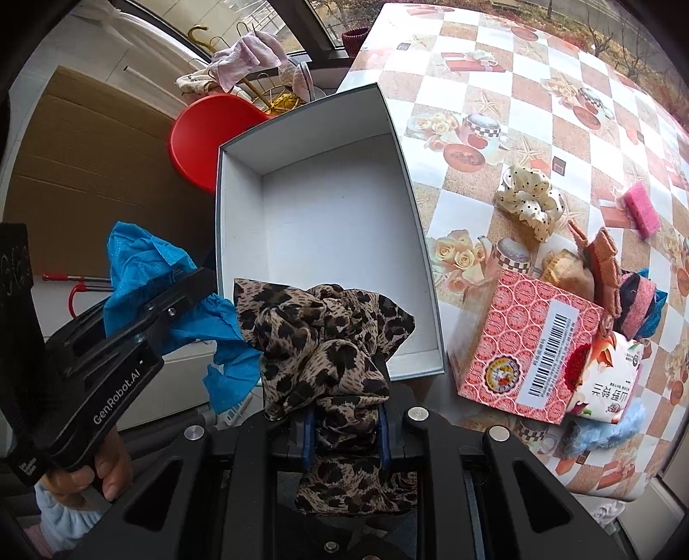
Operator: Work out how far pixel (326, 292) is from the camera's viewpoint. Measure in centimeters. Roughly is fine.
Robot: 10 cm
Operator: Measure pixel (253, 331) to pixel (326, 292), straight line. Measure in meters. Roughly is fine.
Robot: 0.03 m
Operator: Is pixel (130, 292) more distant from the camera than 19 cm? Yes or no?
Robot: no
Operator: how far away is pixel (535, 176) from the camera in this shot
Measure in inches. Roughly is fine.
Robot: 8 in
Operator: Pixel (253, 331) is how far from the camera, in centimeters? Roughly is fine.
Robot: 9 cm
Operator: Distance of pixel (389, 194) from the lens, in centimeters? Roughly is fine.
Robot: 30 cm
